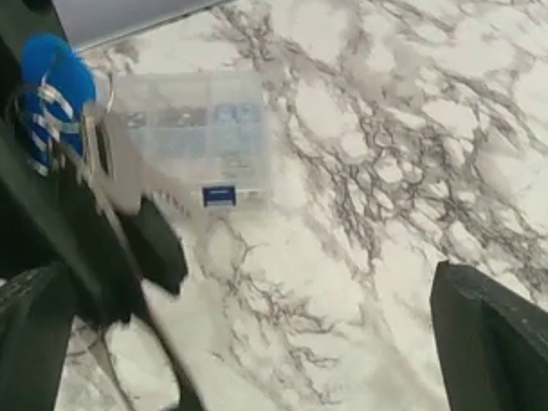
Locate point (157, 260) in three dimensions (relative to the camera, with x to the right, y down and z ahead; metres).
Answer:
(-0.028, 0.013, 0.169)

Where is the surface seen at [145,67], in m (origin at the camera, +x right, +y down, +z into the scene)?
(-0.130, -0.139, 0.712)

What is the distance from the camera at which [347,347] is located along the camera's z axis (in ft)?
1.704

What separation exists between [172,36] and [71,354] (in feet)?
1.194

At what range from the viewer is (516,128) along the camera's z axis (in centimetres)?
66.1

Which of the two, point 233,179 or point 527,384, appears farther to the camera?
point 233,179

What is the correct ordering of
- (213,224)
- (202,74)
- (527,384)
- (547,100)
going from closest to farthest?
(527,384), (213,224), (202,74), (547,100)

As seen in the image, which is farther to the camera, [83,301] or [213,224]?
[213,224]

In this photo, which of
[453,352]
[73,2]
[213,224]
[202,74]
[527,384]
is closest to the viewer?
[527,384]

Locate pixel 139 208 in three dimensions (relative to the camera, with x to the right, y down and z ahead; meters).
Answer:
(-0.032, 0.001, 0.171)

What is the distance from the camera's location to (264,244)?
1.892ft

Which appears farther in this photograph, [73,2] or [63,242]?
[73,2]

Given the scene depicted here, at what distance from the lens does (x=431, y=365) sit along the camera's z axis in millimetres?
512

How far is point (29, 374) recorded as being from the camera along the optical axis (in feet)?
0.419

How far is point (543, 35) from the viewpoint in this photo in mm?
751

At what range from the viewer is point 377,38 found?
0.744m

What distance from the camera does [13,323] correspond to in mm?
121

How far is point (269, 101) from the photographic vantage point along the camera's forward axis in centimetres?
68.0

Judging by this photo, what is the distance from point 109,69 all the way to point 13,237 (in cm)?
56.5

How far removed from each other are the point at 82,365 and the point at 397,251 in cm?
25.8

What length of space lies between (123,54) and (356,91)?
0.241 meters

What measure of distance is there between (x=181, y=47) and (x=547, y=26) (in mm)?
395

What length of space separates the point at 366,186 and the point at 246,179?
0.117 m
